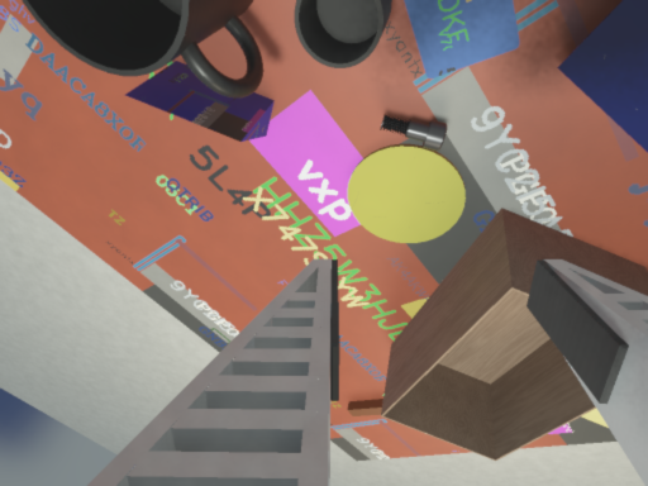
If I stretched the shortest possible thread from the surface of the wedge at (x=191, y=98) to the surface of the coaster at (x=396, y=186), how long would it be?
7 cm.
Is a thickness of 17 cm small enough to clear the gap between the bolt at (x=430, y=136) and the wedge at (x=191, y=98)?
No.
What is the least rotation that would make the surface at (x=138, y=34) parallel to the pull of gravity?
0°.
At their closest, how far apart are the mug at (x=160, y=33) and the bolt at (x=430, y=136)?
8 cm.
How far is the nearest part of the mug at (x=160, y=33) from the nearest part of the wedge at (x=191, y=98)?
3 cm.
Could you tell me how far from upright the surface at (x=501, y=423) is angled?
0°.
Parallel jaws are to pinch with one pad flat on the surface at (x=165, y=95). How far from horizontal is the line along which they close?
0°.
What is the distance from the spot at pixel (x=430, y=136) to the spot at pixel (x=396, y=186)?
6 cm.
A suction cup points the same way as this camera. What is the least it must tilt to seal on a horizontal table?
44°.
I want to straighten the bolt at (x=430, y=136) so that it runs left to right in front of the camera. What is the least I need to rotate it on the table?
9°.
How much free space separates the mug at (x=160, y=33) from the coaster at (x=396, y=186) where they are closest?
10 cm.
